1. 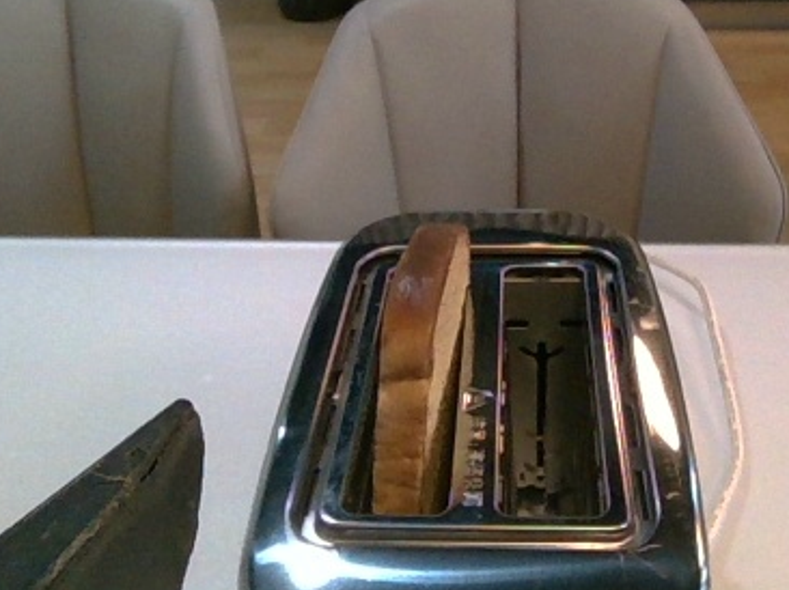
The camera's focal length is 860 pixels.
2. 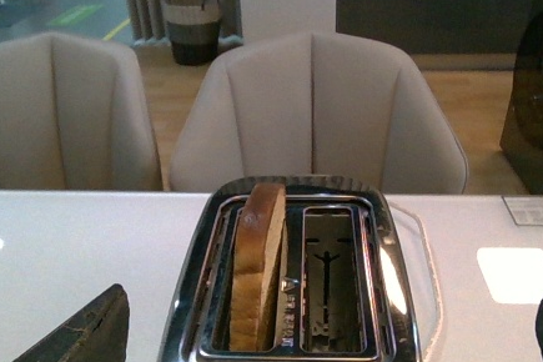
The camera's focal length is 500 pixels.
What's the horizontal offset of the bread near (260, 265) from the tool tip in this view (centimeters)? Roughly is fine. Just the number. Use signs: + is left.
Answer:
3
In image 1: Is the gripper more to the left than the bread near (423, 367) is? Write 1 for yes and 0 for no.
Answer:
0
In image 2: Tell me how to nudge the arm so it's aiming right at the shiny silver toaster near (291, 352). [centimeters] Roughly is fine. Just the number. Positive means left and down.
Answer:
[1, 15]
